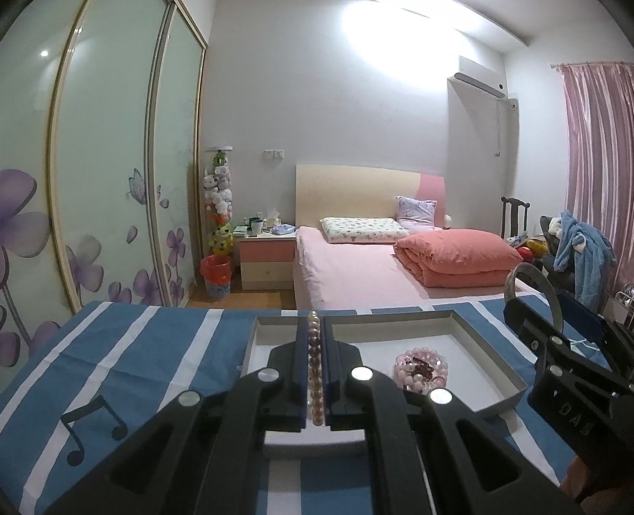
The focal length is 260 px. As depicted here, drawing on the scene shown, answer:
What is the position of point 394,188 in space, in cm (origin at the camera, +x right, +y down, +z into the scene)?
(71.8, -64.4, 225.1)

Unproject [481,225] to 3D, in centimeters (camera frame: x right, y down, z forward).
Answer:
(195.0, -38.9, 257.6)

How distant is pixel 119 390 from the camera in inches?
8.40

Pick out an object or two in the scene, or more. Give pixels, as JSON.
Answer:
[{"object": "headband", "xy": [538, 279]}, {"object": "pink pearl strand", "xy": [313, 365]}]

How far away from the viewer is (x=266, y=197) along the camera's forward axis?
2206 millimetres

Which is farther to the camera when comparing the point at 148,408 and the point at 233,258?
the point at 233,258

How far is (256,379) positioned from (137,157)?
1.489m

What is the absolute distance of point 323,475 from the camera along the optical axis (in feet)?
0.541

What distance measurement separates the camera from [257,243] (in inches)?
77.26

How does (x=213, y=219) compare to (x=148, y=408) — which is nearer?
(x=148, y=408)

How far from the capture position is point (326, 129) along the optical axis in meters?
2.090

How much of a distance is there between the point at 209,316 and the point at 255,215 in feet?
6.314

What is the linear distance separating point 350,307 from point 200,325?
2.542 ft

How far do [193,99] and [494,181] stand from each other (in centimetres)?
328.2

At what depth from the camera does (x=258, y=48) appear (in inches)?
68.63

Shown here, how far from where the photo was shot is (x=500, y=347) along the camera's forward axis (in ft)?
1.073

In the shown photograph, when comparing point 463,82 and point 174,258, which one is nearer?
point 174,258

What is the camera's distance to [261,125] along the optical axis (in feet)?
6.567
